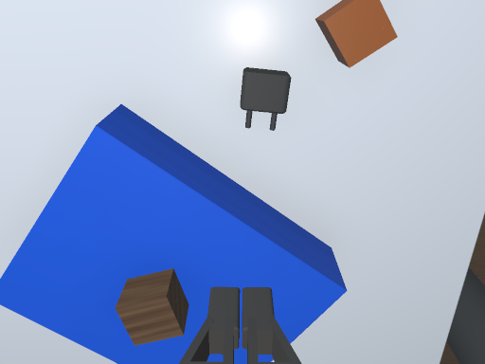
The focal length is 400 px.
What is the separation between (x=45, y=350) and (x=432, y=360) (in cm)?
40.7

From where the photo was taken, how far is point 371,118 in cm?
32.0

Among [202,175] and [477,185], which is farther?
[477,185]

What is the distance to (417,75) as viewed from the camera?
0.306 metres

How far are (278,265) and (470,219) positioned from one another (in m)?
0.185

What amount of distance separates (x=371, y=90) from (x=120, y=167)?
0.196 metres

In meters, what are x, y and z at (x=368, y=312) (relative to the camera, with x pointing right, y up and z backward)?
(0.126, -0.130, -0.401)

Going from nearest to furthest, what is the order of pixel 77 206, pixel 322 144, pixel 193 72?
pixel 77 206
pixel 193 72
pixel 322 144

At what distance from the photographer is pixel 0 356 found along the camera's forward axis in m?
0.425

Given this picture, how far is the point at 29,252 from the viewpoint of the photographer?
29.8cm

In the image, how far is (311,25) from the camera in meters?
0.292

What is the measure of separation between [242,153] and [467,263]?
0.238 m

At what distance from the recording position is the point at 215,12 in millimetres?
289

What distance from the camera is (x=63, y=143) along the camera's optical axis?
12.94 inches

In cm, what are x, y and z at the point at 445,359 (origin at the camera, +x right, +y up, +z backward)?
(63.6, -55.3, -126.2)

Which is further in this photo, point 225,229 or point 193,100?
point 193,100

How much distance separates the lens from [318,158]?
334 mm
